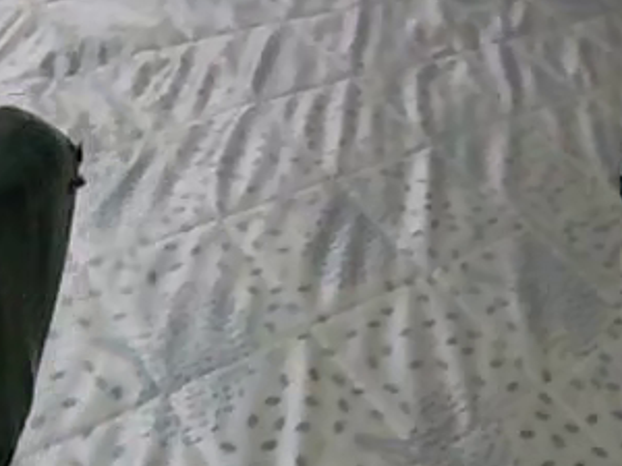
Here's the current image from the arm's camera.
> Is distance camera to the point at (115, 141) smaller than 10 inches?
No
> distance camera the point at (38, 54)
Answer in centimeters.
66.0 centimeters
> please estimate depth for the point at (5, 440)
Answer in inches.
3.3 inches
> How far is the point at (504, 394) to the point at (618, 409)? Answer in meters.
0.071 meters
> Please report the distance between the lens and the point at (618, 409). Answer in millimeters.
527 millimeters
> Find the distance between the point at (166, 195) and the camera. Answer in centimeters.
57.8 centimeters
